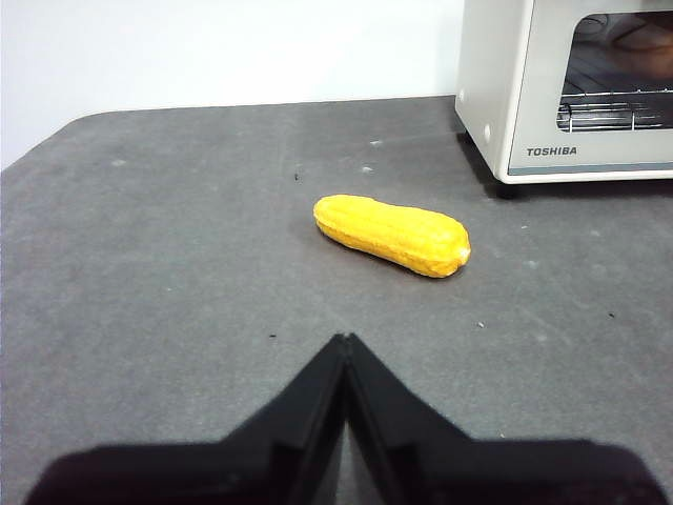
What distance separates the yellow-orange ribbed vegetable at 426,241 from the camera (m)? 0.327 m
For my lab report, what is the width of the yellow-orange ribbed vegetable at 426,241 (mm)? 39 mm
